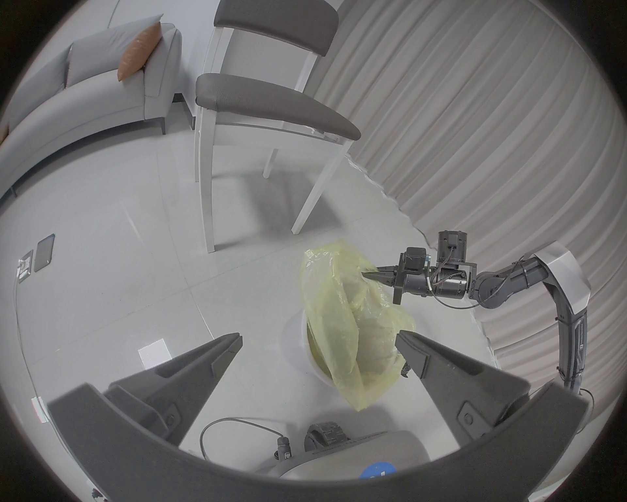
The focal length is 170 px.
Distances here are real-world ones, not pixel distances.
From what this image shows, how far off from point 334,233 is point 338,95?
4.878 ft

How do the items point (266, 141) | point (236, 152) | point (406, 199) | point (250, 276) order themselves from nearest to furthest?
point (266, 141)
point (250, 276)
point (236, 152)
point (406, 199)

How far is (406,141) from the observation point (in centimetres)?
108.1

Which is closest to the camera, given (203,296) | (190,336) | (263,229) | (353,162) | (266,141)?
(266,141)

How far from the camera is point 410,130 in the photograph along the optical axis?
1.016 meters

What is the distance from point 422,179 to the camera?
1.117m

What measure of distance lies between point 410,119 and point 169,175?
158.3 cm

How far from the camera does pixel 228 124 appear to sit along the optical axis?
0.233 m

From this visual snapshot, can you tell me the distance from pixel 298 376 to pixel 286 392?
0.057m

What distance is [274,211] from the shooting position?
712 millimetres

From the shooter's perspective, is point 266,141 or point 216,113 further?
point 266,141

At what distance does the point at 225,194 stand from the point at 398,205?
130.0cm

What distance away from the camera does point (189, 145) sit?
70.9 centimetres

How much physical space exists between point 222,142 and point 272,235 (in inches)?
16.16

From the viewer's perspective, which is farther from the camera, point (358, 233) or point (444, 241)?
point (358, 233)

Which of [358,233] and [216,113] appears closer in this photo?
[216,113]

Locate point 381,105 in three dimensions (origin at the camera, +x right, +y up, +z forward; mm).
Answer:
(572, 1246, 1109)

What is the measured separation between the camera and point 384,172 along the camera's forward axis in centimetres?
132.0

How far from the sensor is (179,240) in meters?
0.465

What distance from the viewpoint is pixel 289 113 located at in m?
0.247

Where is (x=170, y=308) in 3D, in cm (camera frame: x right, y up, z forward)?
(-39.2, -15.7, 35.9)

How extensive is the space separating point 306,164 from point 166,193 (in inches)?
33.60

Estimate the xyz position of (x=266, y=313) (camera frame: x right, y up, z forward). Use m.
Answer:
(-0.143, -0.190, 0.477)
